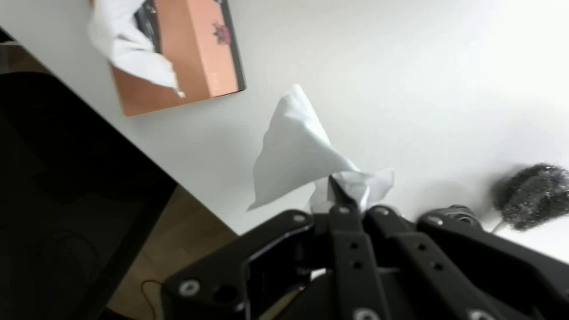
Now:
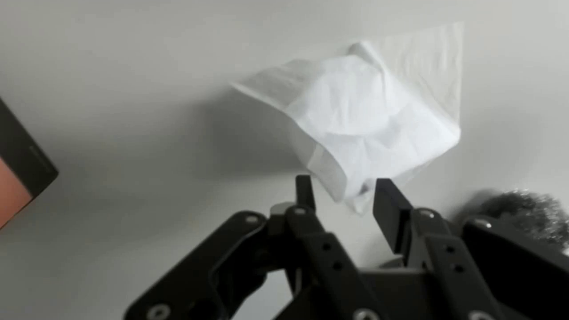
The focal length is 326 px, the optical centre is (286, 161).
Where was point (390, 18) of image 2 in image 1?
[459, 23]
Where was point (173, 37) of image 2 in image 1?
[328, 18]
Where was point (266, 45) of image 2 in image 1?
[379, 29]
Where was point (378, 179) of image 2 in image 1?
moved
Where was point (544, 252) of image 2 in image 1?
on the gripper
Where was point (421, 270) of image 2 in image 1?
on the gripper
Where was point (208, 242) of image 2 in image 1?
on the gripper
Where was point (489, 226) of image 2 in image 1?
on the gripper
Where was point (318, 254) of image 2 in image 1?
on the gripper
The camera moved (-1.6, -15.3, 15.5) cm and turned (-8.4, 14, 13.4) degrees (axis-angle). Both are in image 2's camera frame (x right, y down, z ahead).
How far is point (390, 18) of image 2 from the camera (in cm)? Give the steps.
Same point in image 1: (459, 23)
Lens distortion: small
With the camera's turn undone = (459, 23) rotated by (8.4, -14, -13.4) degrees = (336, -51)
Parallax in y = -51 - 18 = -69 px
Pixels from centre = -51 - 161 = -212 px
Depth = (focal length × move down - pixels from centre × move ahead) / parallax = (326 × (-15.3) - (-212) × 15.5) / (-69) = (-4987.8 - (-3286)) / (-69) = -1701.8 / (-69) = 24.7 cm
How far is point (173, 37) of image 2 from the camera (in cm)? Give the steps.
Same point in image 1: (328, 18)
Lens distortion: small
With the camera's turn undone = (328, 18) rotated by (8.4, -14, -13.4) degrees = (205, -42)
Parallax in y = -42 - 37 = -79 px
Pixels from centre = -42 - 161 = -203 px
Depth = (focal length × move down - pixels from centre × move ahead) / parallax = (326 × (-15.3) - (-203) × 15.5) / (-79) = (-4987.8 - (-3146.5)) / (-79) = -1841.3 / (-79) = 23.3 cm
